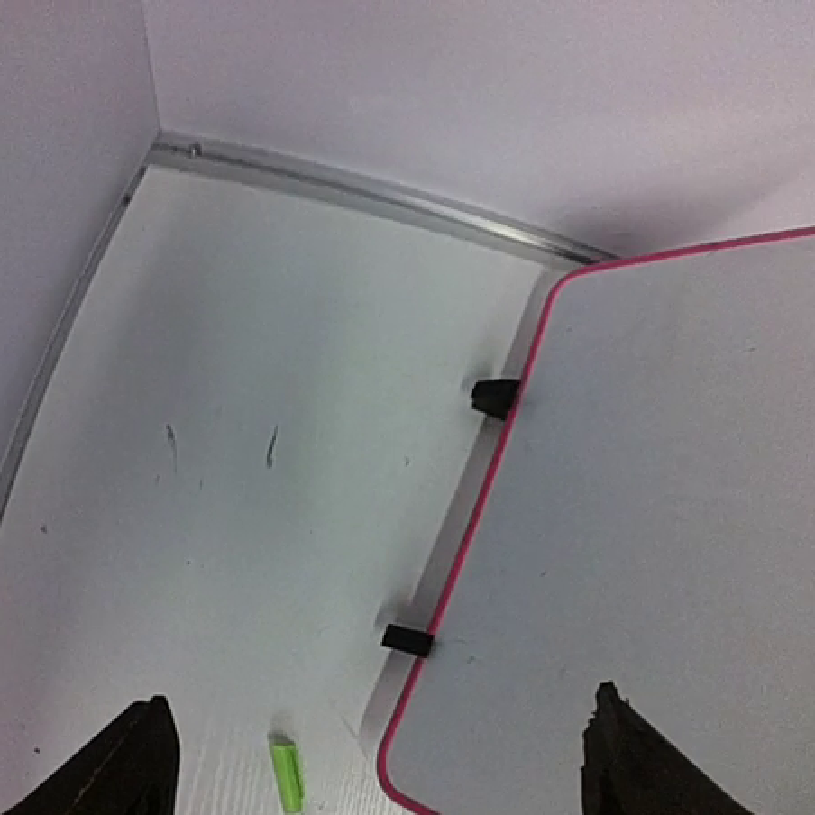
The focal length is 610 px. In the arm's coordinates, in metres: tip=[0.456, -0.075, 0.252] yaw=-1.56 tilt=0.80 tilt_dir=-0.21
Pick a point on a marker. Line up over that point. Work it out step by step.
Marker: at (287, 778)
Spot straight below the gripper: (289, 656)
Gap right in the picture ≈ -0.002 m
Gap up in the picture ≈ -0.072 m
Picture right, in the arm's axes = (cos(yaw), sin(yaw)) = (cos(-1.56), sin(-1.56)) = (0.011, -1.000)
Picture up, in the arm's axes = (-sin(yaw), cos(yaw)) = (1.000, 0.011)
Move = gap right × picture right + gap up × picture up = -0.002 × (0.011, -1.000) + (-0.072) × (1.000, 0.011) = (-0.072, 0.001) m
Goal = tip + move = (0.456, -0.075) + (-0.072, 0.001) = (0.384, -0.074) m
Distance to move = √((-0.072)² + 0.001²) = 0.072 m
Lined up before moving (within 0.02 m)? 0.072 ≥ 0.02, so no
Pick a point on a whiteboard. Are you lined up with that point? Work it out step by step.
Whiteboard: at (725, 523)
Spot straight below the gripper: (289, 656)
Gap right in the picture ≈ 0.165 m
Gap up in the picture ≈ 0.052 m
Picture right, in the arm's axes = (cos(yaw), sin(yaw)) = (cos(-1.56), sin(-1.56)) = (0.011, -1.000)
Picture up, in the arm's axes = (-sin(yaw), cos(yaw)) = (1.000, 0.011)
Move = gap right × picture right + gap up × picture up = 0.165 × (0.011, -1.000) + 0.052 × (1.000, 0.011) = (0.054, -0.164) m
Goal = tip + move = (0.456, -0.075) + (0.054, -0.164) = (0.510, -0.239) m
Distance to move = √(0.054² + (-0.164)²) = 0.173 m
Lined up (within 0.02 m)? 0.173 ≥ 0.02, so no
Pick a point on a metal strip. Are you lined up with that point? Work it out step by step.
Metal strip: at (366, 190)
Spot straight below the gripper: (289, 656)
Gap right in the picture ≈ 0.044 m
Gap up in the picture ≈ 0.340 m
Picture right, in the arm's axes = (cos(yaw), sin(yaw)) = (cos(-1.56), sin(-1.56)) = (0.011, -1.000)
Picture up, in the arm's axes = (-sin(yaw), cos(yaw)) = (1.000, 0.011)
Move = gap right × picture right + gap up × picture up = 0.044 × (0.011, -1.000) + 0.340 × (1.000, 0.011) = (0.340, -0.040) m
Goal = tip + move = (0.456, -0.075) + (0.340, -0.040) = (0.796, -0.115) m
Distance to move = √(0.340² + (-0.040)²) = 0.342 m
Lined up (within 0.02 m)? 0.342 ≥ 0.02, so no
